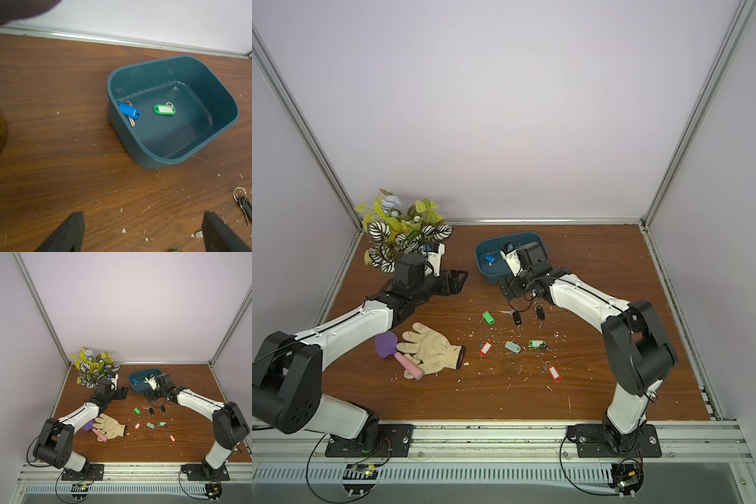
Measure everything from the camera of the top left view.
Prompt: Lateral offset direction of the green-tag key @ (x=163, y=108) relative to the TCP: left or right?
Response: right

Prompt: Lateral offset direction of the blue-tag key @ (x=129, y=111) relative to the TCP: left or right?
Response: left

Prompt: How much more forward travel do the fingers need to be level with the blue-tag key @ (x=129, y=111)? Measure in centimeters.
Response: 21.0

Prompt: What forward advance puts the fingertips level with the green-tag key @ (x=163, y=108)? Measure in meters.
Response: 0.244

